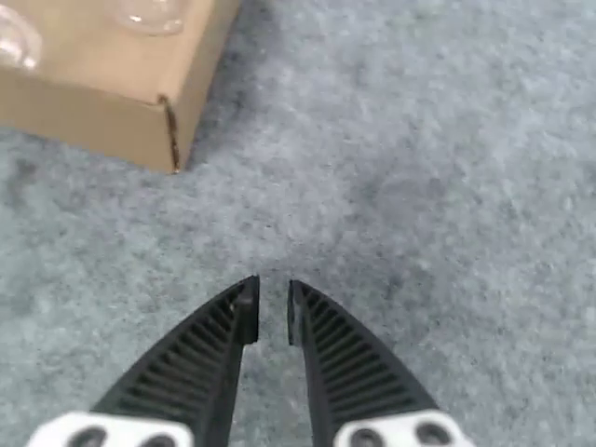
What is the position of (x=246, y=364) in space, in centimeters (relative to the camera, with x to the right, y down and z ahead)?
(-2.2, 5.1, 15.3)

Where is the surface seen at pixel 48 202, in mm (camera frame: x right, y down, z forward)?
(-99, -8, 162)

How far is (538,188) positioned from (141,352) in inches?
7.43

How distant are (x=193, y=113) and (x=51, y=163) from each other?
59 millimetres

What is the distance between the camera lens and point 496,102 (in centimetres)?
21.7

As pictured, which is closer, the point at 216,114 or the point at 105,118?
the point at 105,118

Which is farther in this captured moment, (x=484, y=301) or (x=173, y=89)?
(x=484, y=301)

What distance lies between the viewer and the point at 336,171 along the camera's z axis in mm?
184

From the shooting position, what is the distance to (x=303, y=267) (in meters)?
0.17

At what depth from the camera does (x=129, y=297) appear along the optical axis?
0.16 metres

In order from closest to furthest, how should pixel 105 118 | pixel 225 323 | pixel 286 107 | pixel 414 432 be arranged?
pixel 414 432, pixel 225 323, pixel 105 118, pixel 286 107

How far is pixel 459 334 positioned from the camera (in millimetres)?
173

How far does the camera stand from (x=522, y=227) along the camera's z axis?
0.19 meters

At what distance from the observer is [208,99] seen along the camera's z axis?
0.603 feet

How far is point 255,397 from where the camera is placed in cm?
15.0

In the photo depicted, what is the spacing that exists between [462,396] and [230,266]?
0.10 m

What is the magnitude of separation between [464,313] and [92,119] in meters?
0.16
